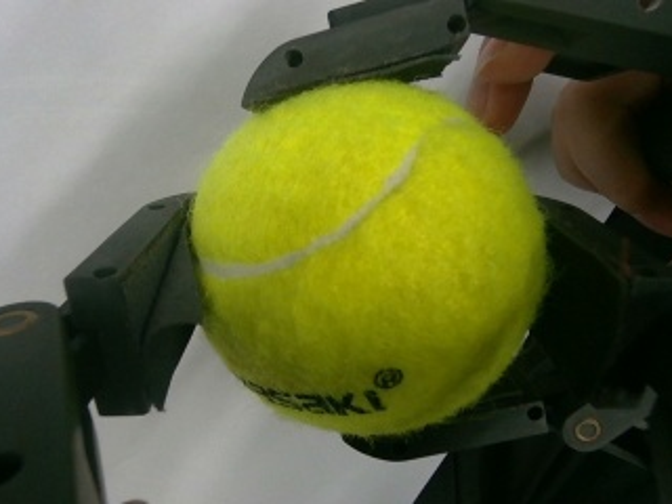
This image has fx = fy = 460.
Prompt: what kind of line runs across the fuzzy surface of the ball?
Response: it's a curved, pale whitish seam.

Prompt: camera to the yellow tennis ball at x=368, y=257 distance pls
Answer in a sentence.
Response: The yellow tennis ball at x=368, y=257 sits about 7.2 centimeters away.

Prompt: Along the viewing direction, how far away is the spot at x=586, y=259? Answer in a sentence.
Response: It's about 8.3 centimeters away.

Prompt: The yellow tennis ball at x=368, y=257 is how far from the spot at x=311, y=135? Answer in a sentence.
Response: It comes to 2.4 centimeters.

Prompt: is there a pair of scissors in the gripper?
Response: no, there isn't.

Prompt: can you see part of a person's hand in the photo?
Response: yes, some fingers show at the upper right.

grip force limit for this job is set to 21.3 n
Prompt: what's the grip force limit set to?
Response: the grip force limit is 21.3 n.

